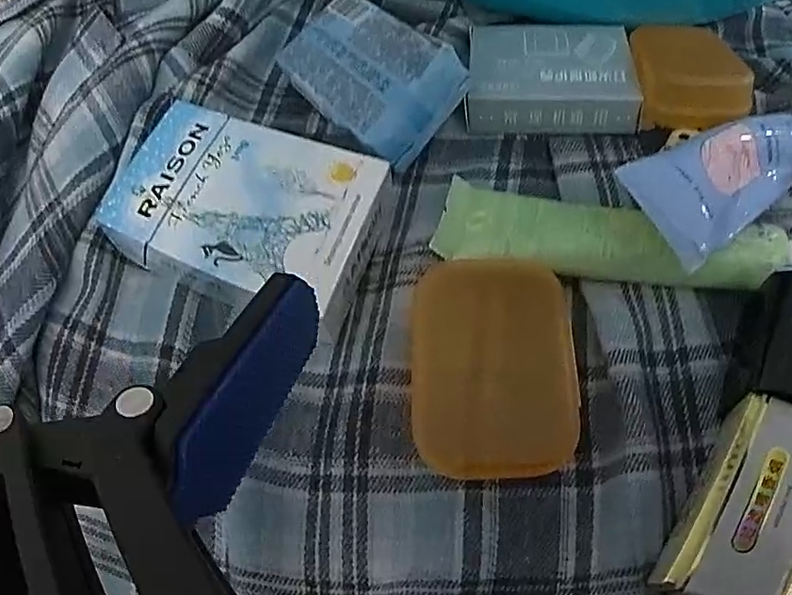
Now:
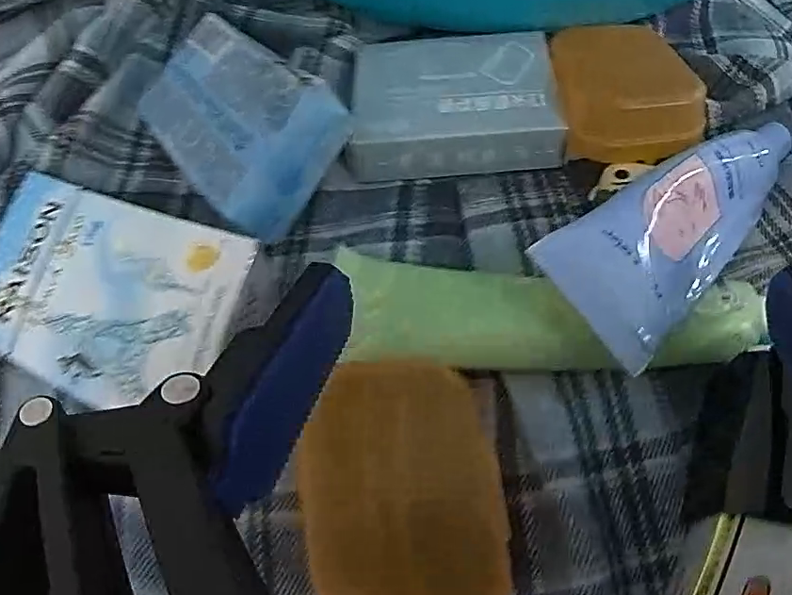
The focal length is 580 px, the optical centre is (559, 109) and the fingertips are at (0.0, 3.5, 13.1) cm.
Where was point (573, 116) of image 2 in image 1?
[647, 89]
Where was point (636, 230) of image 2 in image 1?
[696, 169]
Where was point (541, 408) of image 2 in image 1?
[610, 311]
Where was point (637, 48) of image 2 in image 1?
[700, 44]
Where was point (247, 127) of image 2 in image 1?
[389, 75]
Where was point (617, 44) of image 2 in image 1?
[684, 40]
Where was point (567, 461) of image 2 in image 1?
[629, 354]
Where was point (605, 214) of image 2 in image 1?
[671, 157]
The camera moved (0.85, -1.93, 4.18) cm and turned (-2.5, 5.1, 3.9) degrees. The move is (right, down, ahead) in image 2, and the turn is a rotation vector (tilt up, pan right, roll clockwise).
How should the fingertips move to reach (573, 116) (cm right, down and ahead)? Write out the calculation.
Same point in image 1: (647, 89)
Lens distortion: small
With the camera's turn undone = (647, 89) rotated by (2.5, -5.1, -3.9) degrees = (593, 60)
Parallax in y = 60 − 116 = -56 px
Pixels from centre = 60 − 109 = -49 px
Depth = (focal length × move down − pixels from centre × move ahead) ÷ parallax = (580 × (-1.93) − (-49) × 4.18) ÷ (-56) = (-1119.4 − (-204.82)) ÷ (-56) = -914.58 ÷ (-56) = 16.3 cm
Right of the camera = (x − centre x) × depth ÷ focal length = (573 − 559) × 16.3 ÷ 580 = 0.4 cm
Down from the camera = (y − centre y) × depth ÷ focal length = (116 − 109) × 16.3 ÷ 580 = 0.2 cm
Offset = (right, down, depth) − fingertips = (0.4, 0.2, 16.3) − (0.0, 3.5, 13.1) = (0.4, -3.3, 3.2) cm
Between the fingers? no
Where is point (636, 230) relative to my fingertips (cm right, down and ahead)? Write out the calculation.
Same point in image 1: (696, 169)
Lens distortion: small
With the camera's turn undone = (696, 169) rotated by (2.5, -5.1, -3.9) degrees = (645, 135)
Parallax in y = 135 − 230 = -95 px
Pixels from centre = 135 − 109 = 26 px
Depth = (focal length × move down − pixels from centre × move ahead) ÷ parallax = (580 × (-1.93) − 26 × 4.18) ÷ (-95) = (-1119.4 − 108.68) ÷ (-95) = -1228.08 ÷ (-95) = 12.9 cm
Right of the camera = (x − centre x) × depth ÷ focal length = (636 − 559) × 12.9 ÷ 580 = 1.7 cm
Down from the camera = (y − centre y) × depth ÷ focal length = (230 − 109) × 12.9 ÷ 580 = 2.7 cm
Offset = (right, down, depth) − fingertips = (1.7, 2.7, 12.9) − (0.0, 3.5, 13.1) = (1.7, -0.8, -0.2) cm
Between the fingers? yes
